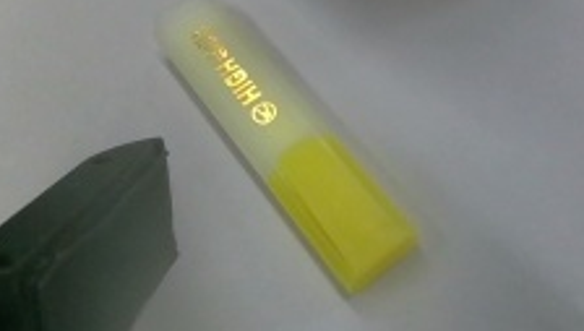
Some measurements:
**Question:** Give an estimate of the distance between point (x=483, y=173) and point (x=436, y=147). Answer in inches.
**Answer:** Around 0.6in

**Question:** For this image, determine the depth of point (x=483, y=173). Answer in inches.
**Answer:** Around 6.3in

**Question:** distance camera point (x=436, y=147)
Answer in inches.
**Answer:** Around 6.6in

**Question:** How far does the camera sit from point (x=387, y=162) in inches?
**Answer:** Around 6.7in

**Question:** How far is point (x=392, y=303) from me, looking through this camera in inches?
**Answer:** Around 5.9in

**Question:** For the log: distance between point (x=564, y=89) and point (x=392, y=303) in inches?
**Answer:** Around 3.3in

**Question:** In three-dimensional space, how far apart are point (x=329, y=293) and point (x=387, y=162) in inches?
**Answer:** Around 1.6in

